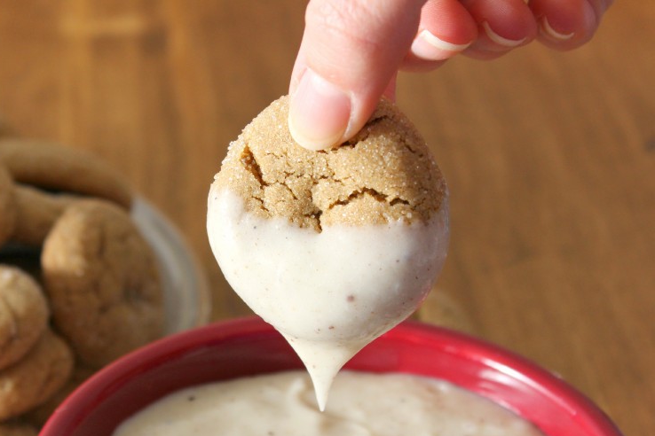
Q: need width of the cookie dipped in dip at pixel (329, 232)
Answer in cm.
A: 4.1 cm
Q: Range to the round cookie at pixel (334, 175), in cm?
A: 27.4 cm
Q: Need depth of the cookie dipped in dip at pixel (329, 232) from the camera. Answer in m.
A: 0.272 m
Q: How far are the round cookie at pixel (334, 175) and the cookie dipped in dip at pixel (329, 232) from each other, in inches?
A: 0.4 in
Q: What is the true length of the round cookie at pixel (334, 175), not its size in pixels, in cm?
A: 3.9 cm
